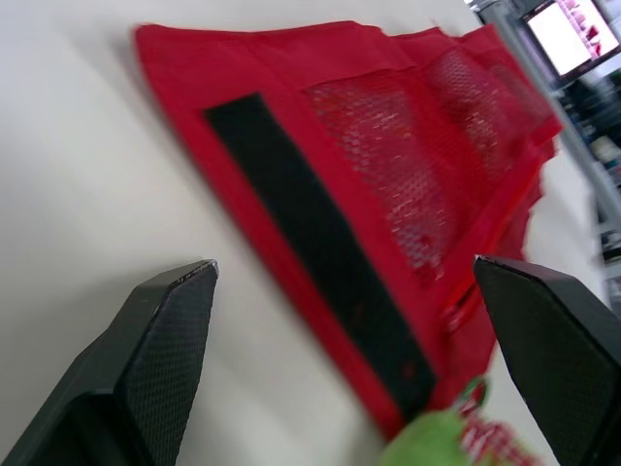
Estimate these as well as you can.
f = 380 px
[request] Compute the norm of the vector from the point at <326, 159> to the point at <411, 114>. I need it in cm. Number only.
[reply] 8.1
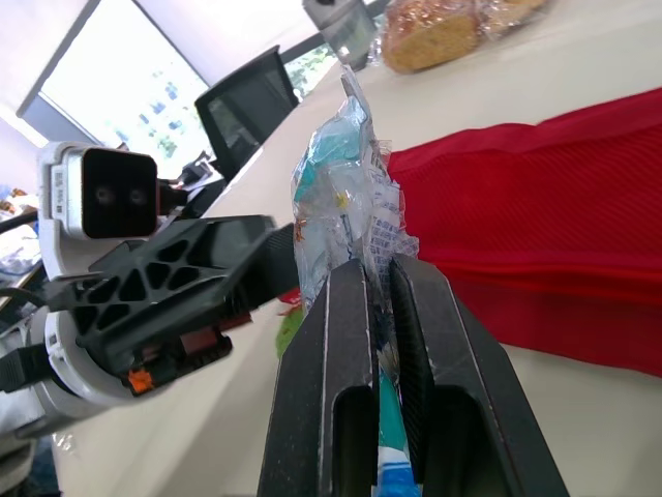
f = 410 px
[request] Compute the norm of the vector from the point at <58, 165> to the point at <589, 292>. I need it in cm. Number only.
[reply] 25.1
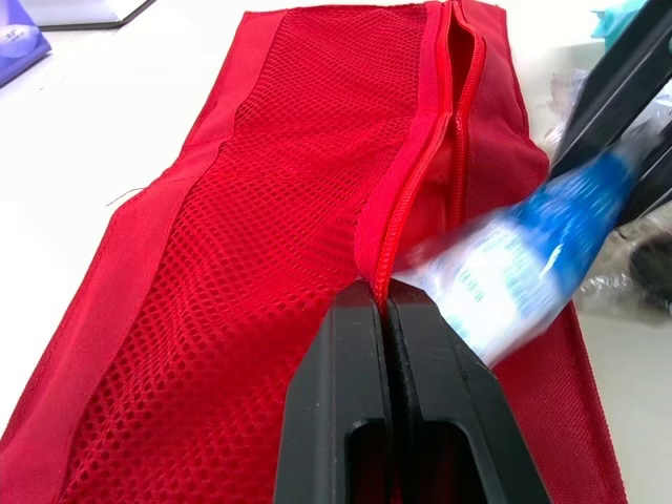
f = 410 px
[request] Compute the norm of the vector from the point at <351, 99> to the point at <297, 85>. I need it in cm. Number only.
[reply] 2.8
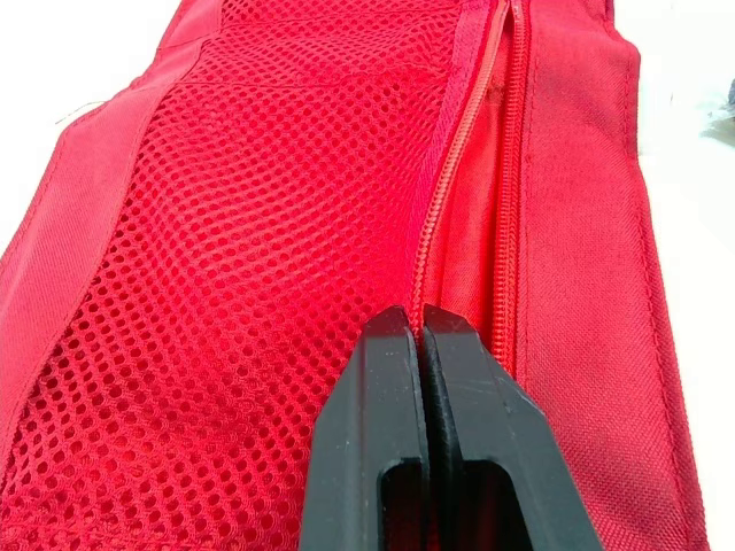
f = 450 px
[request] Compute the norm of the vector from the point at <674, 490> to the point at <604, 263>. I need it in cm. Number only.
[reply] 4.8
